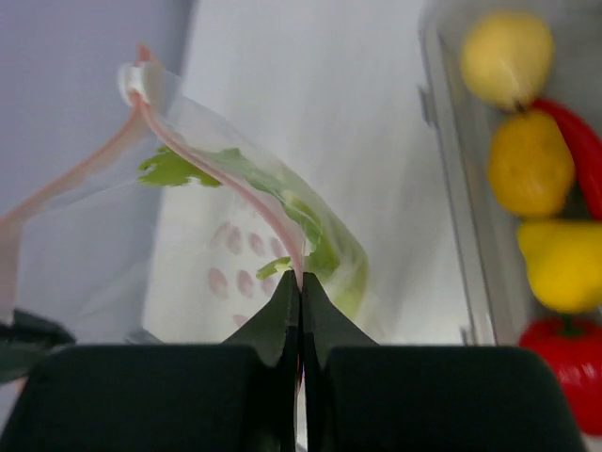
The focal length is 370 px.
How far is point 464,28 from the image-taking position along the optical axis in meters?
0.324

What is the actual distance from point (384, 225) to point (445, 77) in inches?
6.87

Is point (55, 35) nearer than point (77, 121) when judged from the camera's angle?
Yes

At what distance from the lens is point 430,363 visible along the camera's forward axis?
0.033 metres

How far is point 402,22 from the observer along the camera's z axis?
42.4cm

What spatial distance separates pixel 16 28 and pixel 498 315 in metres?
0.736

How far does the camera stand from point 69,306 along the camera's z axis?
689mm

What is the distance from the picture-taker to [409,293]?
417mm

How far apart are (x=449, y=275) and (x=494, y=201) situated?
0.290ft

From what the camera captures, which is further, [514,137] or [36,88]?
[36,88]

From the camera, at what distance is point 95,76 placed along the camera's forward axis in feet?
2.059

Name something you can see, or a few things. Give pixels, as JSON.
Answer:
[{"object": "white slider", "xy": [136, 83]}]

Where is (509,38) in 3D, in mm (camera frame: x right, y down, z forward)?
(167, -156, 296)

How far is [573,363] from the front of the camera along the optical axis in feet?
0.892

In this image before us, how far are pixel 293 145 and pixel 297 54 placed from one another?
128 millimetres

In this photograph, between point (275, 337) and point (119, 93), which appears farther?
point (119, 93)

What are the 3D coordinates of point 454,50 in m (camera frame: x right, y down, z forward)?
(0.139, -0.167, 0.339)

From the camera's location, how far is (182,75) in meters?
0.669
